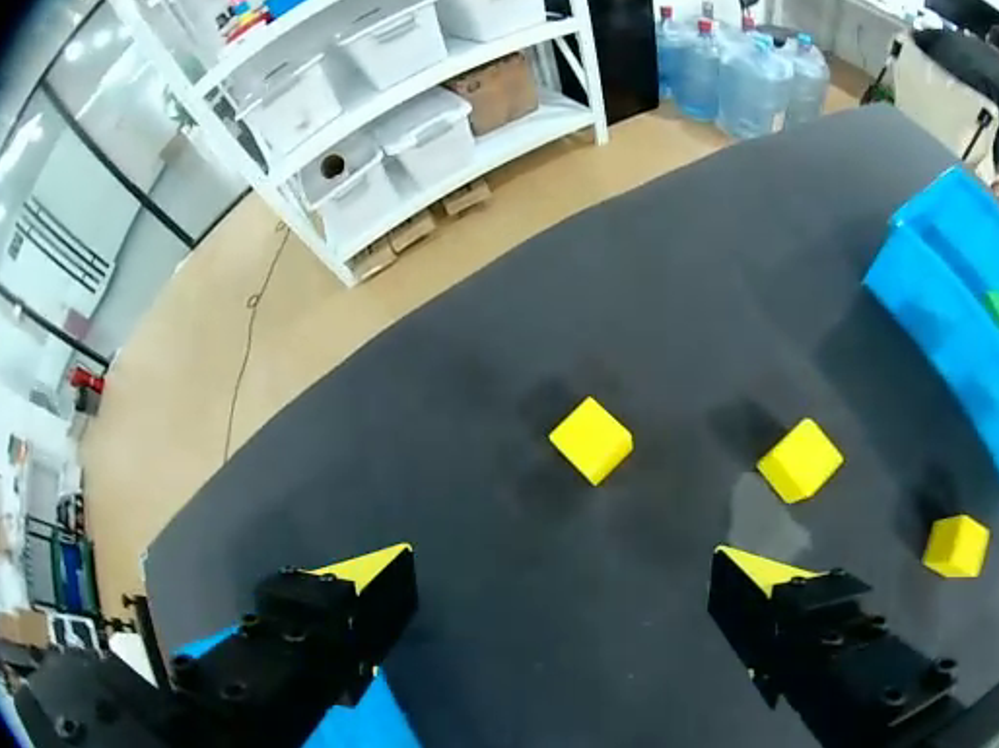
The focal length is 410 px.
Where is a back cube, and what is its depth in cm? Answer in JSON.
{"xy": [591, 442], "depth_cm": 20.2}
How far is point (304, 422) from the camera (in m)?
0.270
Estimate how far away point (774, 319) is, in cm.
24.0
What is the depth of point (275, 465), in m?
0.262
